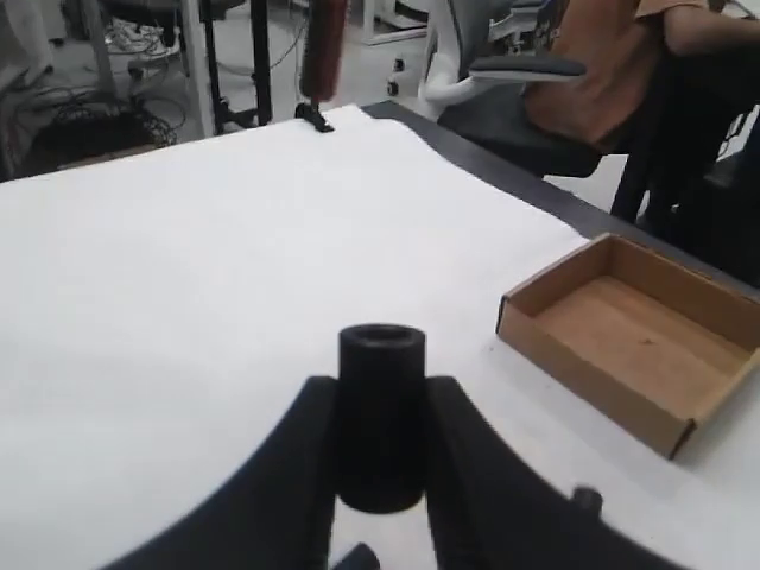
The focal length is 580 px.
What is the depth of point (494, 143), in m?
1.565
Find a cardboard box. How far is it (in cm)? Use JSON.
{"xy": [647, 339], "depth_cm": 47.7}
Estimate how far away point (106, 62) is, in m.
2.831
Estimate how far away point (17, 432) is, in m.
0.378
